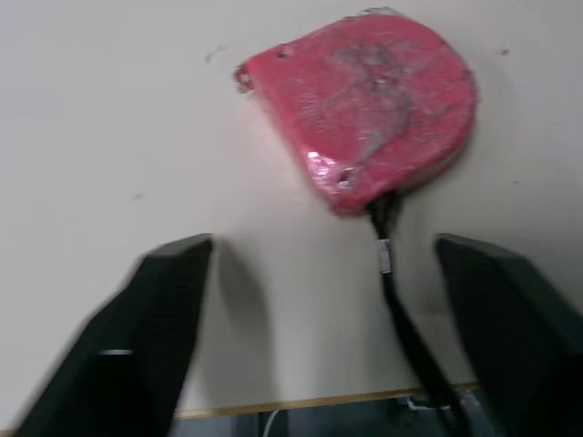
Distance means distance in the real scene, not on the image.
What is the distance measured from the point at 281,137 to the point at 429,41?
0.050 meters

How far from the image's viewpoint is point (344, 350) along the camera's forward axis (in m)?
0.092

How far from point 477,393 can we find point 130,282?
0.083 metres

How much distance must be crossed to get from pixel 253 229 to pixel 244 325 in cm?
2.7

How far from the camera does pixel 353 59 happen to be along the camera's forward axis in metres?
0.101

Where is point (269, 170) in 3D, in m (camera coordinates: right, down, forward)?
(-0.007, -0.014, 0.108)

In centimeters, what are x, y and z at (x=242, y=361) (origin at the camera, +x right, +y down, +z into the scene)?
(-1.3, 3.8, 9.4)

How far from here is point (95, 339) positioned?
62mm

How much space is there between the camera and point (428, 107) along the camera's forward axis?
0.095m

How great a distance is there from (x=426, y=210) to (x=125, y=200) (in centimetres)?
8.9

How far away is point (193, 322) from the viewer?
0.280ft

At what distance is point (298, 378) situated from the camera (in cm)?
9.2

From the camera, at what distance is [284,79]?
102 millimetres

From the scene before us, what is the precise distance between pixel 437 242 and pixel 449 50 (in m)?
0.054

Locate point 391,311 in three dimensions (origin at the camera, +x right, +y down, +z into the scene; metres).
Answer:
(0.026, 0.025, 0.093)

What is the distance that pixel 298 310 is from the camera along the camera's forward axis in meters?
0.096

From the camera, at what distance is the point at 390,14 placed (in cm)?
11.4
